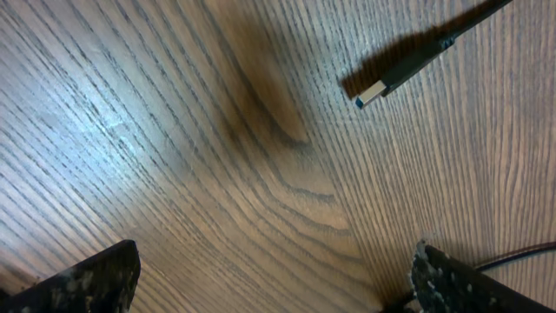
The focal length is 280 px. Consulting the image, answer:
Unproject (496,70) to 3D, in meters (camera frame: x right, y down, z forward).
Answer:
(0.109, -0.043, 0.140)

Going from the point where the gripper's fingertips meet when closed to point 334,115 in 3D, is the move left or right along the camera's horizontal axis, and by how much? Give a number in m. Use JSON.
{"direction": "right", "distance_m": 0.029}

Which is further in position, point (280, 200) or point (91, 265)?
point (280, 200)

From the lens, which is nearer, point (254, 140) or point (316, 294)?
point (254, 140)

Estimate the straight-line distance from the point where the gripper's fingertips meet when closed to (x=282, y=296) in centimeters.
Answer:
12.8

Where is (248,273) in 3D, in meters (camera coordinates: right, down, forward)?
(-0.021, 0.078, 0.188)

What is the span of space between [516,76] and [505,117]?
0.023m

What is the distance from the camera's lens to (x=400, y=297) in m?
0.220

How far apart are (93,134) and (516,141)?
0.745 ft

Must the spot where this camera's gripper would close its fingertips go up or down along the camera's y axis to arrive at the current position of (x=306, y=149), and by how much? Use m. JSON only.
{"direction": "up", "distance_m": 0.038}

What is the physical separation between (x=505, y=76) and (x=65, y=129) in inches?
8.53

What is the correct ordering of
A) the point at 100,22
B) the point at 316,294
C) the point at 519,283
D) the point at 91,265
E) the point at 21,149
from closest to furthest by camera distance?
1. the point at 91,265
2. the point at 100,22
3. the point at 21,149
4. the point at 316,294
5. the point at 519,283

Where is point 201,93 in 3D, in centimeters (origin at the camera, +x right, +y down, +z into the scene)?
(-3.6, -2.9, 12.9)

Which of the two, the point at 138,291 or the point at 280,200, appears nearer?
the point at 280,200

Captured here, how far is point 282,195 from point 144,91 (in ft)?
0.288

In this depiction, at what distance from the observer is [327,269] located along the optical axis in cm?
19.5

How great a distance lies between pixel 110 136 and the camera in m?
0.134

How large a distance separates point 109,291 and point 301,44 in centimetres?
11.4

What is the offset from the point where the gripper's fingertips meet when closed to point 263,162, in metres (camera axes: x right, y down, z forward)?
(-0.007, -0.031, 0.054)

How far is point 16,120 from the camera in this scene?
0.414 feet

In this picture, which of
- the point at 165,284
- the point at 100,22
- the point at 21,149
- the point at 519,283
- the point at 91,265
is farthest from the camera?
the point at 519,283

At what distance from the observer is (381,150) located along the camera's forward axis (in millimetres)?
155

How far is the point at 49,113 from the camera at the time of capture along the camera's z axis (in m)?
0.126

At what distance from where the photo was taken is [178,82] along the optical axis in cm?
12.6

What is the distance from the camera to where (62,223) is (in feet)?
0.506

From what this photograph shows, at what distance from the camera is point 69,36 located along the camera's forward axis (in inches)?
4.44
